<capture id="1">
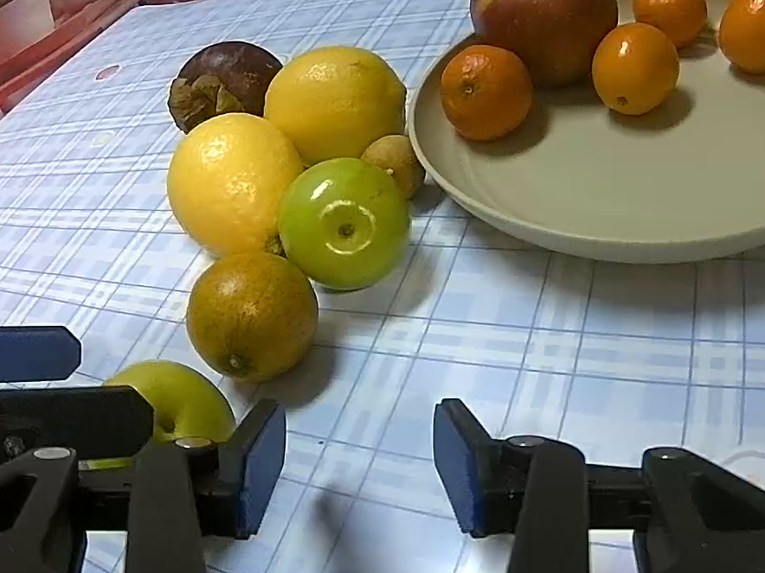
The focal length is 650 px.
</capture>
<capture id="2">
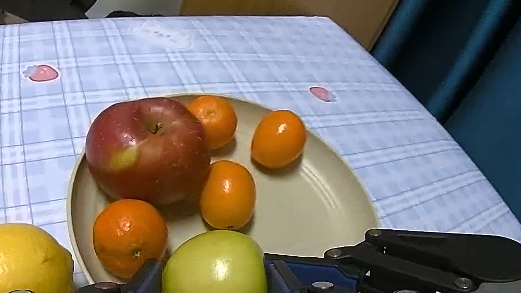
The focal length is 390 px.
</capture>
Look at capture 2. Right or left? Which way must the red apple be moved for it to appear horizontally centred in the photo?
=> right
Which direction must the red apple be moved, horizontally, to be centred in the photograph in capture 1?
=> left
